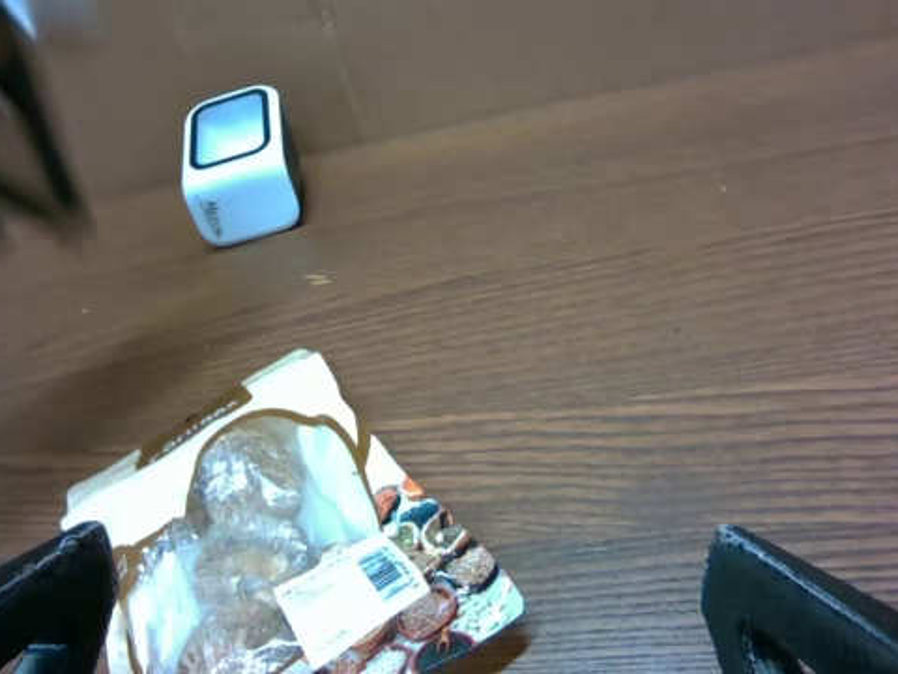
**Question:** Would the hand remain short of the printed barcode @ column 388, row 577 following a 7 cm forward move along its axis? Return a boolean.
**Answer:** true

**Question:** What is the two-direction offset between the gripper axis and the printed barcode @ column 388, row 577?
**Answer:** 0.7 cm to the left; 10.1 cm down

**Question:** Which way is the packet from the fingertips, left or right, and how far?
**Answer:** 4.1 cm to the left

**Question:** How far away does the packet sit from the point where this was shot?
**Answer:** ~23.7 cm

